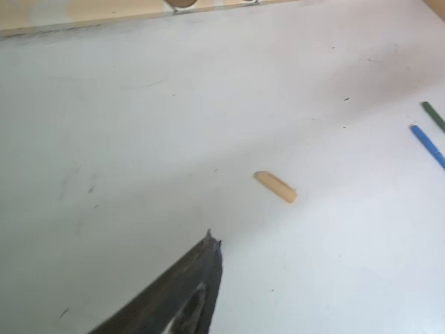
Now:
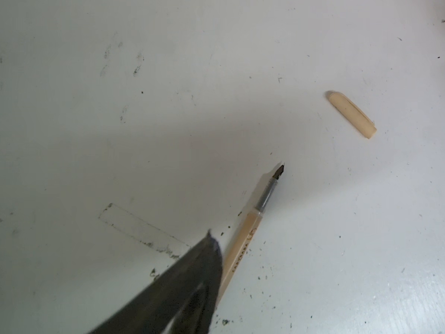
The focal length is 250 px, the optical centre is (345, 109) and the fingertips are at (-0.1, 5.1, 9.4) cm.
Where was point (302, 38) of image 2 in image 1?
[232, 135]
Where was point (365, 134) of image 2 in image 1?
[288, 200]
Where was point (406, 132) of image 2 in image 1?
[322, 190]
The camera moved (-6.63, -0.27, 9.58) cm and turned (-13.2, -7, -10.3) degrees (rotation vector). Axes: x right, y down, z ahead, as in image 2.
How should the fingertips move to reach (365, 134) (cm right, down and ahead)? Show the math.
Same point in image 1: (288, 200)
Lens distortion: small
Corrected for the turn = (288, 200) rotated by (13.2, 7, 10.3) degrees = (312, 130)
Parallax in x = 312 - 365 = -53 px
Pixels from centre = 312 - 345 = -33 px
Depth = (focal length * move right - pixels from centre * move ahead) / parallax = (250 * (-6.63) - (-33) * 9.58) / (-53) = (-1657.5 - (-316.14)) / (-53) = -1341.36 / (-53) = 25.3 cm
Right of the camera = (x - centre x) * depth / focal length = (365 - 345) * 25.3 / 250 = 2.0 cm
Down from the camera = (y - centre y) * depth / focal length = (134 - 109) * 25.3 / 250 = 2.5 cm
From the fingertips = (right, down, depth) - fingertips = (2.0, 2.5, 25.3) - (-0.1, 5.1, 9.4) = (2.1, -2.6, 15.9) cm
Between the fingers? no
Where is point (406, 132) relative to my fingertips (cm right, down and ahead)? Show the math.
Same point in image 1: (322, 190)
Lens distortion: small
Corrected for the turn = (322, 190) rotated by (13.2, 7, 10.3) degrees = (345, 127)
Parallax in x = 345 - 406 = -61 px
Pixels from centre = 345 - 345 = 0 px
Depth = (focal length * move right - pixels from centre * move ahead) / parallax = (250 * (-6.63) - 0 * 9.58) / (-61) = (-1657.5 - 0) / (-61) = -1657.5 / (-61) = 27.2 cm
Right of the camera: about 6.7 cm
Down from the camera: about 2.3 cm
From the fingertips = (right, down, depth) - fingertips = (6.7, 2.3, 27.2) - (-0.1, 5.1, 9.4) = (6.8, -2.8, 17.8) cm
Between the fingers? no
